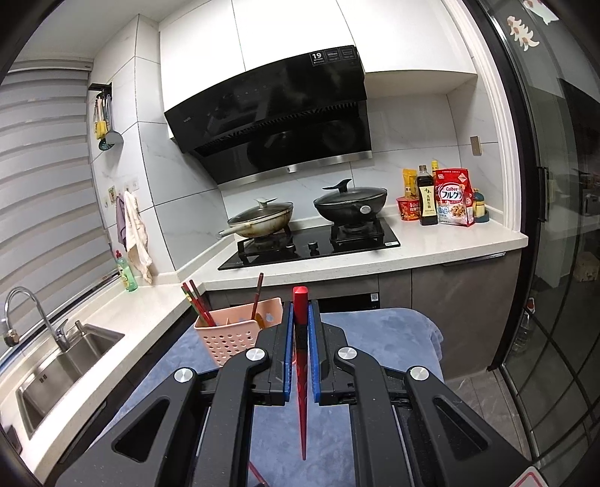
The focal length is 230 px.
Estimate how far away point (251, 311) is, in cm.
47.8
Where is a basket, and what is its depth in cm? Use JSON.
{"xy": [234, 333], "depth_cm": 42.1}
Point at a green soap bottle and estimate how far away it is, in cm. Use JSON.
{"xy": [123, 268], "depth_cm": 93.1}
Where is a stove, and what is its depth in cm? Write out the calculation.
Location: (278, 242)
Endpoints: (238, 250), (391, 230)
Size in the image = sqrt((391 - 238)^2 + (250 - 230)^2) = 154 px
Physical size ≈ 70.1 cm
Distance from the camera = focal length * physical size / size in the image = 230 * 70.1 / 154 = 104.7 cm
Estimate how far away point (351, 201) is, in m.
0.838
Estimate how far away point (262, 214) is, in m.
0.990
